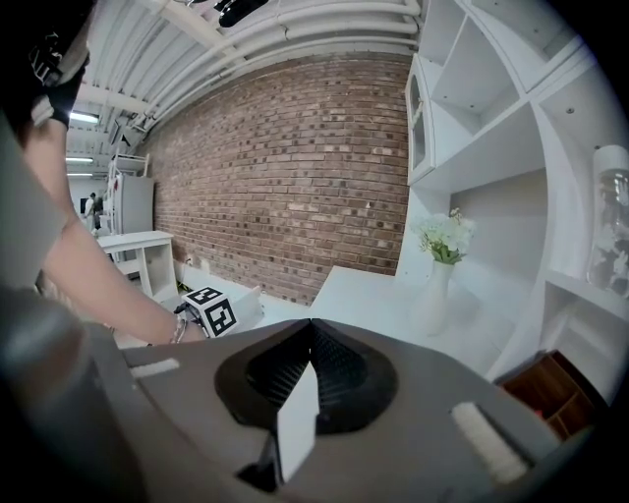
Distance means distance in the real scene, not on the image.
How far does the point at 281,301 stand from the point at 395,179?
1.17 metres

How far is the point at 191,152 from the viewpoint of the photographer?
1190 mm

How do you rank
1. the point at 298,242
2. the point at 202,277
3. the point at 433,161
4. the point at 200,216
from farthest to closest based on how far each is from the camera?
1. the point at 202,277
2. the point at 200,216
3. the point at 298,242
4. the point at 433,161

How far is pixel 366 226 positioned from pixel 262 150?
3.046ft

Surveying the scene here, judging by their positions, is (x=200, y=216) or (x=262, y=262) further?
(x=200, y=216)

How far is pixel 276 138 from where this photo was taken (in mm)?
934

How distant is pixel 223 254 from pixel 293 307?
2.542 feet

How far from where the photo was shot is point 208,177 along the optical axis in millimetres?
1151

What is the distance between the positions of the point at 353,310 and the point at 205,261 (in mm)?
1490

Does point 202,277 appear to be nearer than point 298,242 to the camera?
No

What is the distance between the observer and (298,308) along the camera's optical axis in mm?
1067

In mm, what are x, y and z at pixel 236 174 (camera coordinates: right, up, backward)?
(-624, 575, -1066)

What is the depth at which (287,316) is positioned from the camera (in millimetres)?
1066

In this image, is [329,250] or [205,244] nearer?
[329,250]

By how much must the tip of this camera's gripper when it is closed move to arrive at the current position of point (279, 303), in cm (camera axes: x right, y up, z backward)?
(-25.5, -41.1, -100.3)

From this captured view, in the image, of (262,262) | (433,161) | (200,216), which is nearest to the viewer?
(433,161)

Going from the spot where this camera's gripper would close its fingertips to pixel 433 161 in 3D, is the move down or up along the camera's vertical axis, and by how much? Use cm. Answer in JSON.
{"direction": "up", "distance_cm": 34.1}

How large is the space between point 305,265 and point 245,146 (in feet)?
3.49

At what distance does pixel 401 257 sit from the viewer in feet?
2.36

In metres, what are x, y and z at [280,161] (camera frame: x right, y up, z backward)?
(-0.227, 0.587, -0.955)

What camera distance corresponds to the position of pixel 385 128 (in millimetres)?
735

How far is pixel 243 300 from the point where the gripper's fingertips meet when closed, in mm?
452

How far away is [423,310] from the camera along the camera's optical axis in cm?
30.9

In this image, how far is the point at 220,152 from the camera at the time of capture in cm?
108.2

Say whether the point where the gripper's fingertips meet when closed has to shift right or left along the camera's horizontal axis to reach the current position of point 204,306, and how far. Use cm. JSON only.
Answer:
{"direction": "left", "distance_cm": 16.0}

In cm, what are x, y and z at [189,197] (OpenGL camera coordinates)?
(-130.8, 49.4, -126.0)

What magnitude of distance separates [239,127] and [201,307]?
4.762ft
